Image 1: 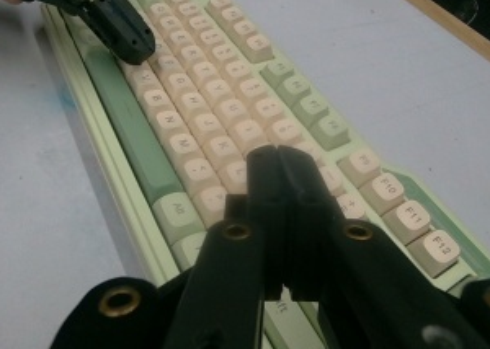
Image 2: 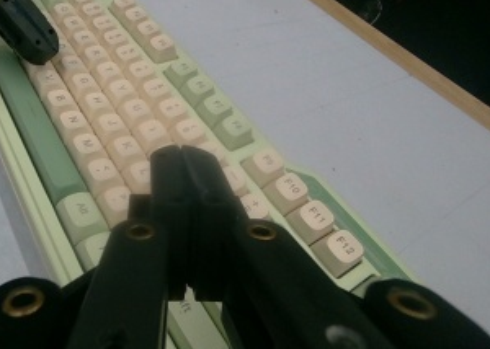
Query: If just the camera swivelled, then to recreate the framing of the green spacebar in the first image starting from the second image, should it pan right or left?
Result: left
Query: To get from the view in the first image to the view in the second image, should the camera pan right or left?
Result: right
